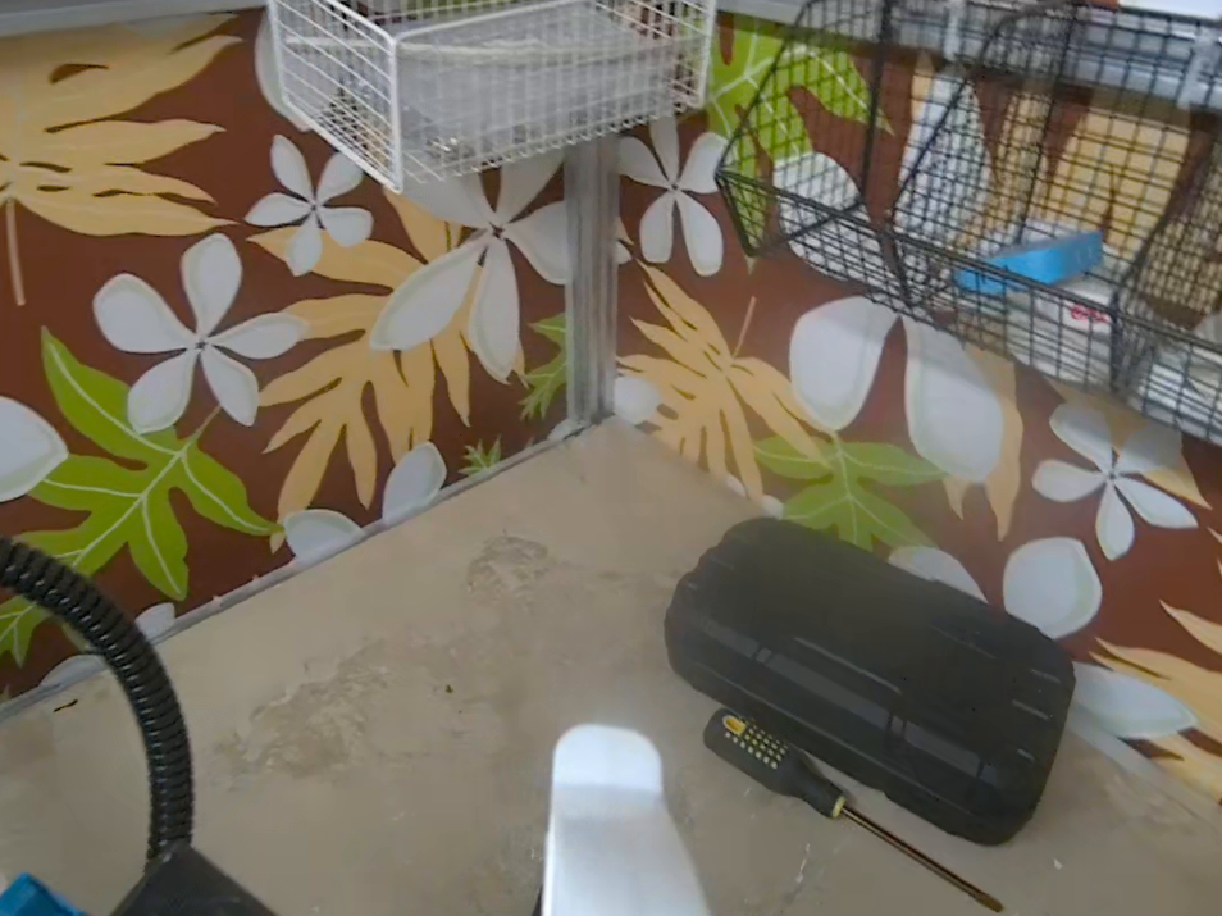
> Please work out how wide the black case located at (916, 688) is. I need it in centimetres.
13.8 centimeters
